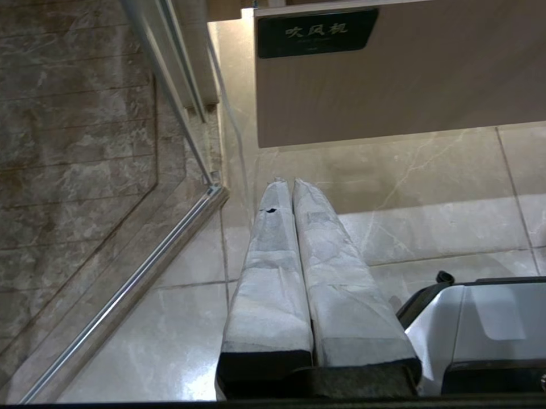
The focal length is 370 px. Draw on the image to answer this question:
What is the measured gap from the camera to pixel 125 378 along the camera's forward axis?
591 mm

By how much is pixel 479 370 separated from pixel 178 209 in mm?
494

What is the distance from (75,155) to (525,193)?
2.789ft

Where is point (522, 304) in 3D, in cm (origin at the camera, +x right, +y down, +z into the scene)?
(28.9, 11.6, 43.6)

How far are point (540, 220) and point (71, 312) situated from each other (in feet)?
2.792

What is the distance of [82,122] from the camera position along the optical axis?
2.282 feet

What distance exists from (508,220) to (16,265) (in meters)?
0.884

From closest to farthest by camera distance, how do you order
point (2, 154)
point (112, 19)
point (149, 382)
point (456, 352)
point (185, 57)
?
point (456, 352)
point (185, 57)
point (149, 382)
point (2, 154)
point (112, 19)

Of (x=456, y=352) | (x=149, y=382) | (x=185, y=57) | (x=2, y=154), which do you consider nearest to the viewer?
(x=456, y=352)

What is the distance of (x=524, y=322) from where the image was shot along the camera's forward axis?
43.1 centimetres

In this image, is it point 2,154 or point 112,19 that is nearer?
point 2,154

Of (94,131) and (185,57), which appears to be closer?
(185,57)

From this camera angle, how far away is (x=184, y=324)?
62.0cm

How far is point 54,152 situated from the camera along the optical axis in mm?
675

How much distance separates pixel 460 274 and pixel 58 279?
703mm

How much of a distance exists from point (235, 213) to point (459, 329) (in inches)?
15.67

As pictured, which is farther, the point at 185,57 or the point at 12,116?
the point at 12,116

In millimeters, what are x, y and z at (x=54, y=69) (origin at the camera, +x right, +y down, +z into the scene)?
(-442, -273, 724)

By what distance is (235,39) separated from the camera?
0.769 metres

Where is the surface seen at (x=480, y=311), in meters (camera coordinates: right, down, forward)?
(0.239, 0.123, 0.433)

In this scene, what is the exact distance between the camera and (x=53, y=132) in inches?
27.01

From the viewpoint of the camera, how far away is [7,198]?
64.3cm

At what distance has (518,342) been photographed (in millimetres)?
425
